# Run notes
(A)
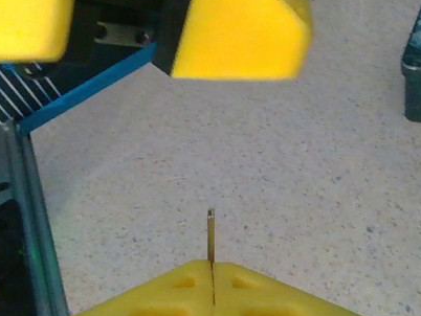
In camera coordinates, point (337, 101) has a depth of 483 mm.
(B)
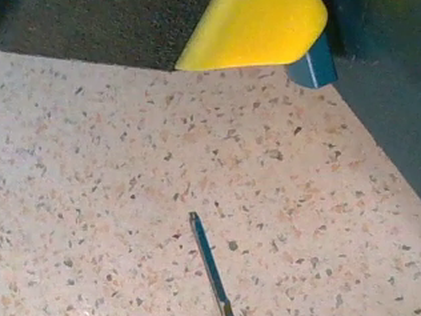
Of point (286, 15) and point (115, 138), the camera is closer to point (286, 15).
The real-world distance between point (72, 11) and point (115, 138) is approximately 127 mm.
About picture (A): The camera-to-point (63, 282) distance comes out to 441 mm.
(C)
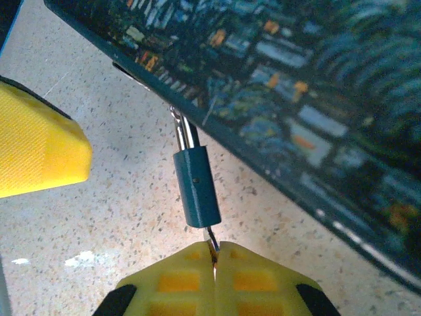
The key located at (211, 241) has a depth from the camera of 88 mm.
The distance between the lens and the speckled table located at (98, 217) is 183 mm.
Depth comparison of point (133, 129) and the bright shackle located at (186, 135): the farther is point (133, 129).
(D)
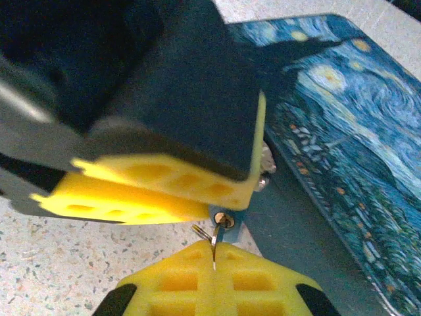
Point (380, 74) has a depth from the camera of 160 mm.
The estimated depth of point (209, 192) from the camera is 74 mm.
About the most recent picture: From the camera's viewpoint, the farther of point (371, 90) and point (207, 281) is point (371, 90).
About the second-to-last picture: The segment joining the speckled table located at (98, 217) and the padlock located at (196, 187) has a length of 134 mm.
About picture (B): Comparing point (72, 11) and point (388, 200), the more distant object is point (388, 200).
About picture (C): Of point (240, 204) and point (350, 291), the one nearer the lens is point (350, 291).
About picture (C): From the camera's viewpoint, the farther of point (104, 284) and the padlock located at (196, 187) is point (104, 284).
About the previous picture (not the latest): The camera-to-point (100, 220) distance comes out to 181 mm.
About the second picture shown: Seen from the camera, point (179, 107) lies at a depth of 216 mm.
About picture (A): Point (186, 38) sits 151 mm from the camera.
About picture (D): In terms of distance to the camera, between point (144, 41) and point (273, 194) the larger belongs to point (273, 194).
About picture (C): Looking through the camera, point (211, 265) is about 73 mm away.
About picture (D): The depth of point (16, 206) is 77 mm.
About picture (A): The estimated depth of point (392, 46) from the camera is 514 mm.
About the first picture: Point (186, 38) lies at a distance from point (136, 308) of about 106 mm.
